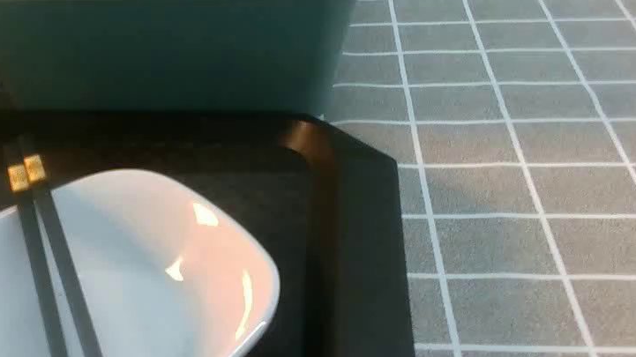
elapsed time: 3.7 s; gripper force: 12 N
### hey which is further back, the spot at [71, 315] or the counter at pixel [554, 159]
counter at pixel [554, 159]

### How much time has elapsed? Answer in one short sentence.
The elapsed time is 3.7 s.

### Of the spot at [202, 345] and the spot at [307, 74], which has the smaller depth?
spot at [202, 345]

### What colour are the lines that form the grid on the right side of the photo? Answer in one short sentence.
The grid lines are white.

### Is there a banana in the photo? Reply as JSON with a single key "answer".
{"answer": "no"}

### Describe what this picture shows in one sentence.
A white dish with two dark sticks resting across it sits in a black tray, with a dark green object behind it and a grey surface with a white grid to the right.

